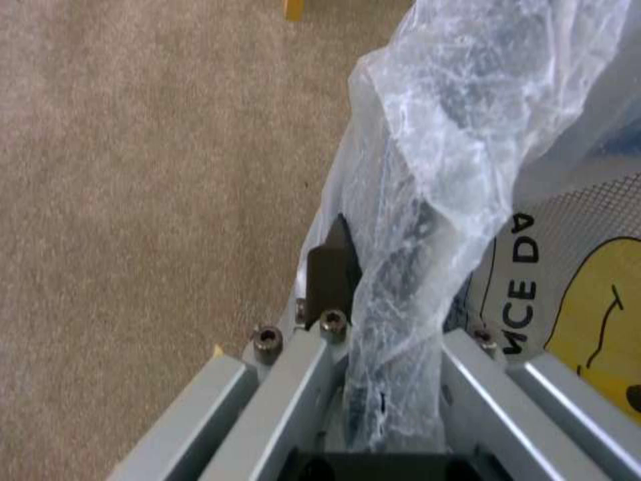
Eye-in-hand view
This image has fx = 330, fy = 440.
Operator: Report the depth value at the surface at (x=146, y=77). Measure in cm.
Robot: That's 44.3 cm.
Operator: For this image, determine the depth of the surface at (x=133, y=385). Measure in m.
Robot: 0.348 m, roughly.
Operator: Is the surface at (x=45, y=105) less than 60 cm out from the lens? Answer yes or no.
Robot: yes
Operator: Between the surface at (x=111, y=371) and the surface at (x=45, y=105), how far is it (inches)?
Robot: They're about 10.4 in apart.
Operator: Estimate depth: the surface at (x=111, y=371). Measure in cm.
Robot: 34.6 cm.
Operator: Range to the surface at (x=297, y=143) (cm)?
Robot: The depth is 47.7 cm.
